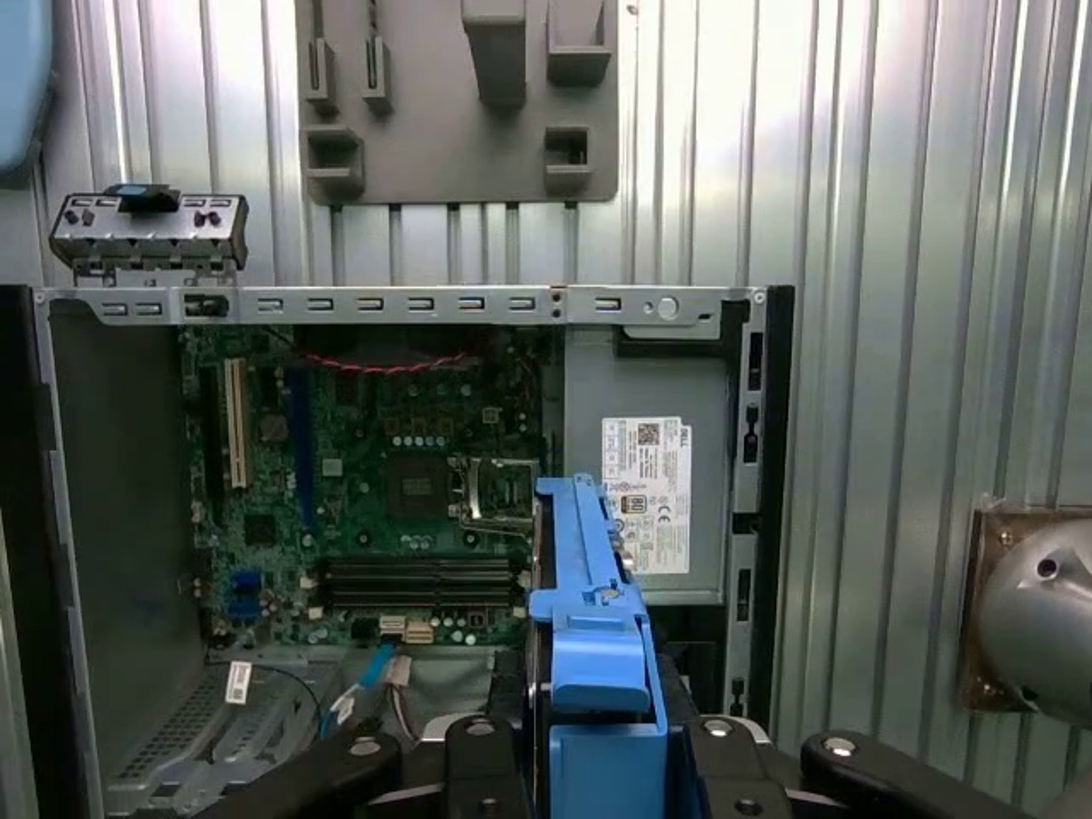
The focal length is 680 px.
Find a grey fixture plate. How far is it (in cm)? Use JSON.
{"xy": [415, 137], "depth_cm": 44.3}
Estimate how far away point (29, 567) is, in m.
0.308
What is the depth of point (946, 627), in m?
0.509
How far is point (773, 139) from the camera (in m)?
0.455
